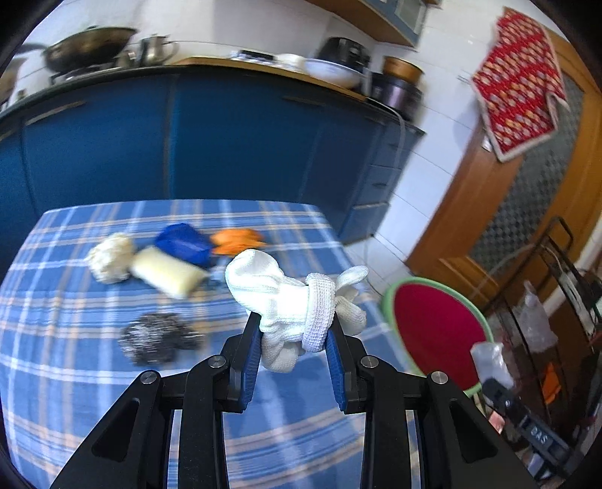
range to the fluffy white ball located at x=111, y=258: 0.184 m
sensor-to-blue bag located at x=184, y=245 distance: 0.239 m
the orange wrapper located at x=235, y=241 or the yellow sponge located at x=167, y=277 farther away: the orange wrapper
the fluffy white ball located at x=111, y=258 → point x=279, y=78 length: 0.564 m
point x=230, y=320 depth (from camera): 0.219 m
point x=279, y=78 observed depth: 0.472 m
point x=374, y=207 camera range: 1.252 m
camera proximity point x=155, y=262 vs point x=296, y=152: point x=155, y=262
